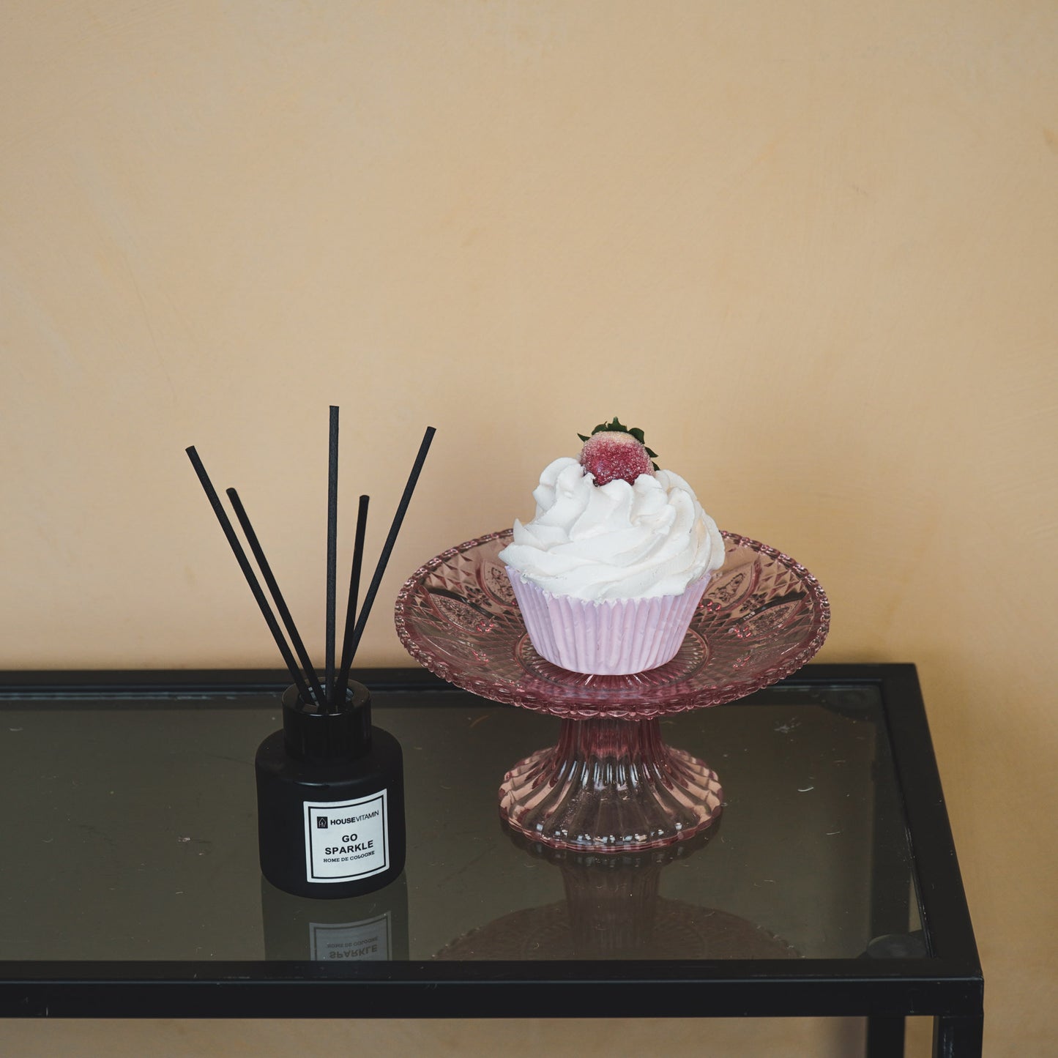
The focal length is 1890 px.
> Exceeds 200 mm in width: the cupcake?
no
> Say the depth of the pink glass cake stand. Tell me briefly.
Depth: 832 mm.
> the reed diffuser bottle seen at (327, 724) how wide
Tell me briefly.
Best guess: 55 mm.
> What's the z-distance of the cupcake from the camera? Answer in a sentence.
That's 848 mm.
> I need the length of the reed diffuser bottle seen at (327, 724). Answer in a sentence.
I'd put the reed diffuser bottle seen at (327, 724) at 216 mm.
